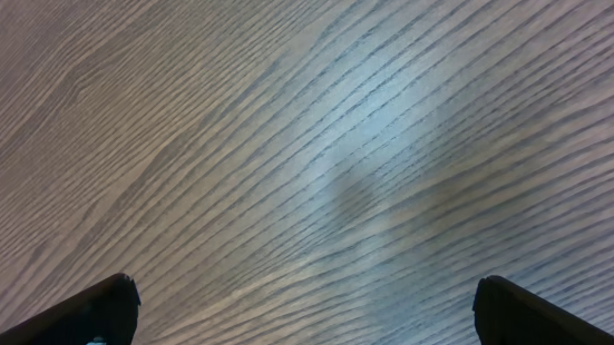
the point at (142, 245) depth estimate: 287mm
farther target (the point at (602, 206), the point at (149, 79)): The point at (149, 79)
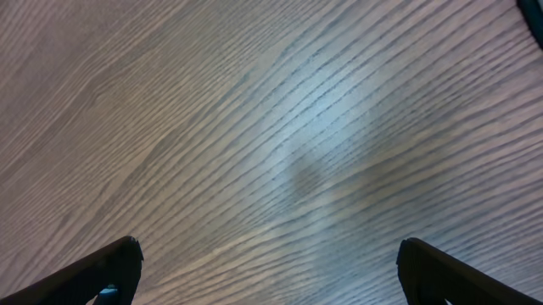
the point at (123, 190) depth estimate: 292mm
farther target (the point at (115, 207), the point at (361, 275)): The point at (115, 207)
